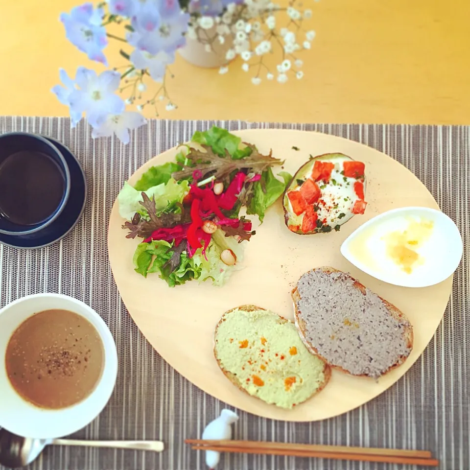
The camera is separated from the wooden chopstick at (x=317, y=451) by 60.9 centimetres.
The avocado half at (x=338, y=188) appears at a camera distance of 61.0 centimetres.
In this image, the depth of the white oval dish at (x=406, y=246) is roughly 61.6 centimetres.
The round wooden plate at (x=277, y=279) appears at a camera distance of 62.3 centimetres.
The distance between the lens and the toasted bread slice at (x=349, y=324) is 61.6 centimetres.
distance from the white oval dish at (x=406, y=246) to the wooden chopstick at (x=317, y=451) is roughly 20.0 centimetres
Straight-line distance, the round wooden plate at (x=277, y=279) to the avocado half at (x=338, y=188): 9.9 centimetres.
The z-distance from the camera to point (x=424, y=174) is 64.1 centimetres.
